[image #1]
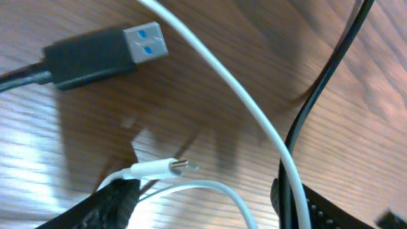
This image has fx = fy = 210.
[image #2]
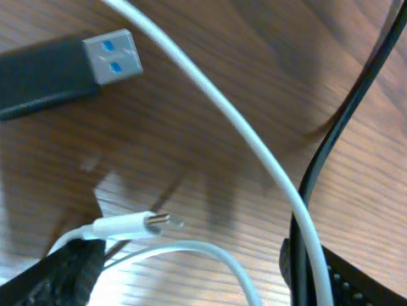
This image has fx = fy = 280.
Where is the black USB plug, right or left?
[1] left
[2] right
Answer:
[1]
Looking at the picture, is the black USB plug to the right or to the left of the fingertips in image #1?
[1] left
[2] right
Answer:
[1]
